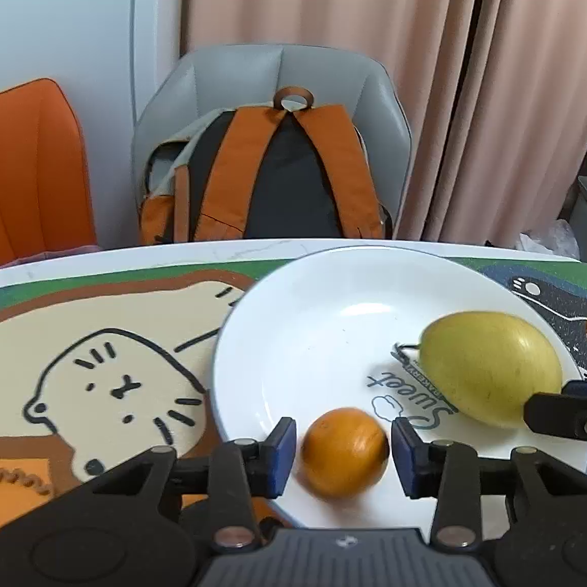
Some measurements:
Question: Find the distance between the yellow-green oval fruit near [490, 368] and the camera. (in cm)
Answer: 17.2 centimetres, roughly.

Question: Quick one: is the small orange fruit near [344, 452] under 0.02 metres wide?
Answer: no

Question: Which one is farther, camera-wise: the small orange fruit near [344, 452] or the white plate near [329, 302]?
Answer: The white plate.

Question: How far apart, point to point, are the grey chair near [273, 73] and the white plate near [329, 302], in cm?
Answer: Approximately 57.5 centimetres.

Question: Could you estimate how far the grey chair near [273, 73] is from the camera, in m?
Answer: Approximately 0.566 metres.

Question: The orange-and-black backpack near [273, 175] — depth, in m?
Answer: That's 0.504 metres.

